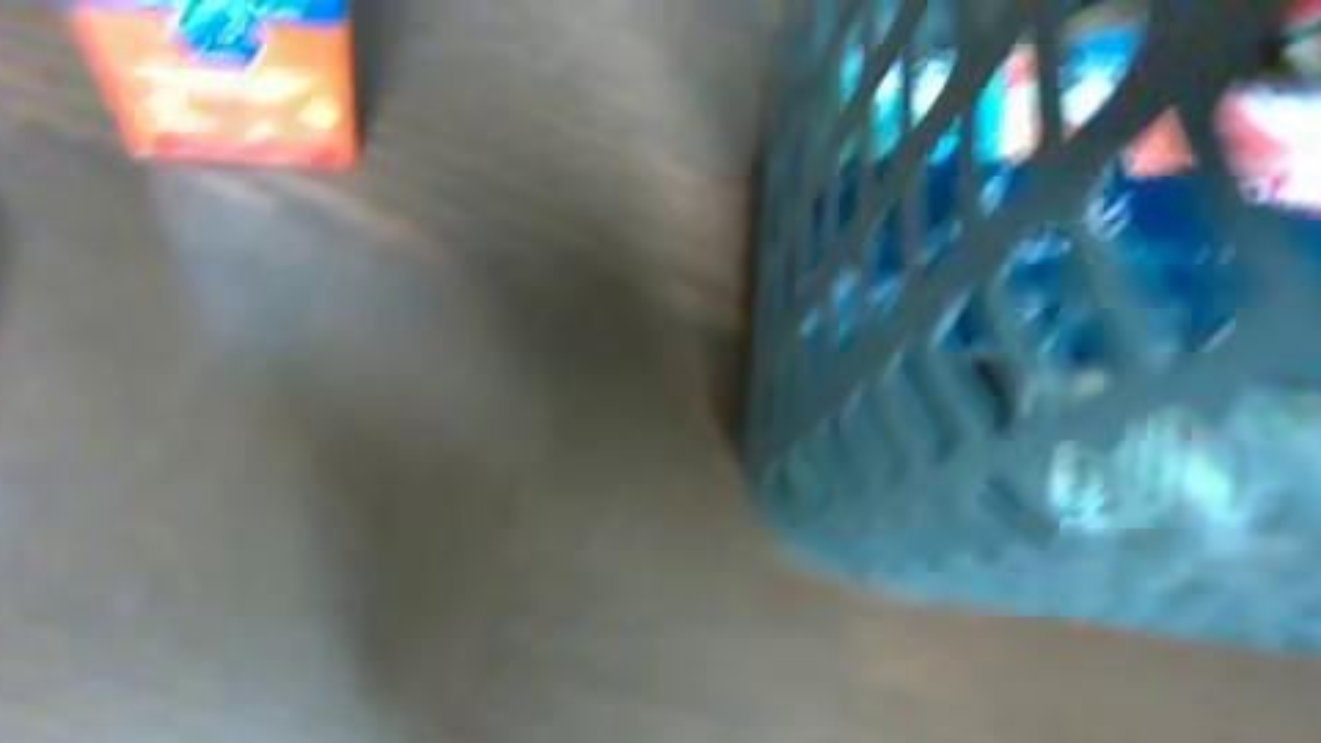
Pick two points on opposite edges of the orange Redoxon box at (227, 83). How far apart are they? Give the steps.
Actual size ≈ 7.0 cm
Opposite edges: (100, 83), (353, 83)
Size in pixels = 353 − 100 = 253 px
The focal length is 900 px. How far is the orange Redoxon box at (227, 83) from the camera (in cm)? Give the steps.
Distance = focal length × actual size / size in pixels = 900 × 7.0 / 253 = 24.9 cm
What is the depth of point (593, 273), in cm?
32.3
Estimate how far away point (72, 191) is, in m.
0.277
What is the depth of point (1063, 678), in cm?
34.2
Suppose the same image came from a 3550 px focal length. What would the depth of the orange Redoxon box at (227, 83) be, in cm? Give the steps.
Distance = focal length × actual size / size in pixels = 3550 × 7.0 / 253 = 98.2 cm
